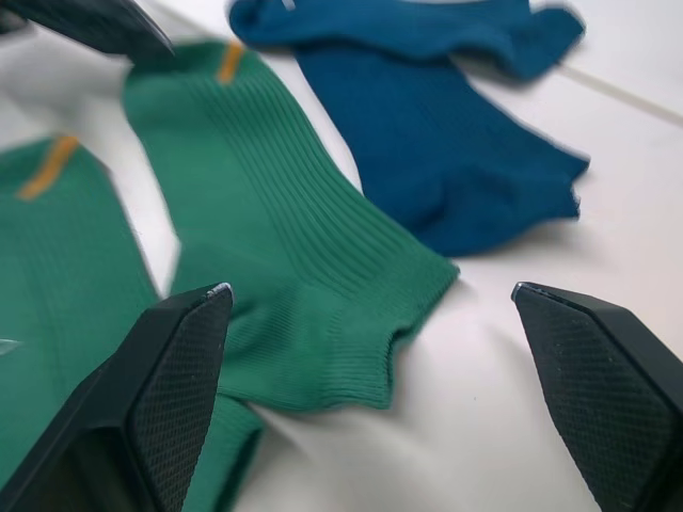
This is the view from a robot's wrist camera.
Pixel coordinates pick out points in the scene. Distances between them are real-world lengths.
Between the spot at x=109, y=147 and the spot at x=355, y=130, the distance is 13.2 centimeters.
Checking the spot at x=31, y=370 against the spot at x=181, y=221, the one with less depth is the spot at x=31, y=370.
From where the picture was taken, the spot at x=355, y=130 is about 21.0 centimeters away.
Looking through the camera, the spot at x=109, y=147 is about 22.2 centimeters away.
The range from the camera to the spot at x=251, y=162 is 20.0 centimeters.
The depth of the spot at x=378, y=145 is 20.2 centimeters.
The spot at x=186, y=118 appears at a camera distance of 21.5 centimeters.
